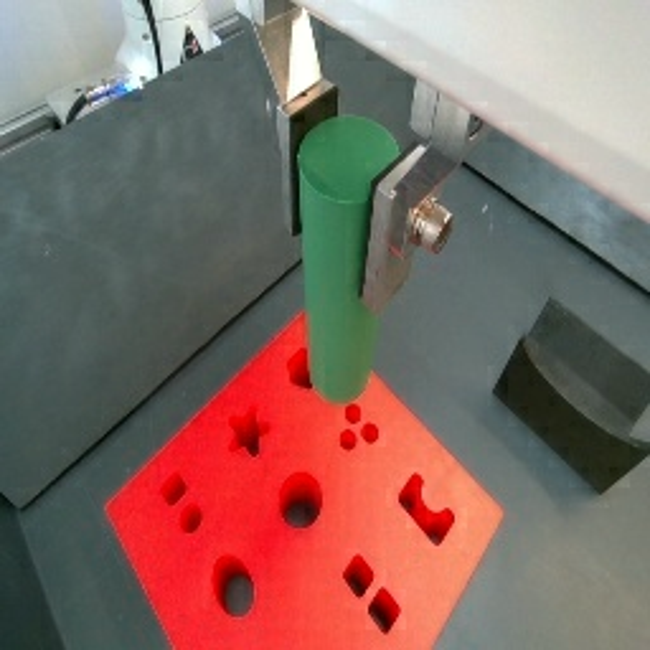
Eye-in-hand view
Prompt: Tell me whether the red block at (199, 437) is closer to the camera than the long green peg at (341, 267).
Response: nope

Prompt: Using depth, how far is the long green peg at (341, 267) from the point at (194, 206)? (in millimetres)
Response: approx. 339 millimetres

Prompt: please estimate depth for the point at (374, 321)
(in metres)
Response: approx. 0.163 metres

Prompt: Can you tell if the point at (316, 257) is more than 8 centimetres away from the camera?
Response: yep

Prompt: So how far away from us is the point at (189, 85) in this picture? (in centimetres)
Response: approx. 42.3 centimetres

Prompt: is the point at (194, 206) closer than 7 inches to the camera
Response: nope

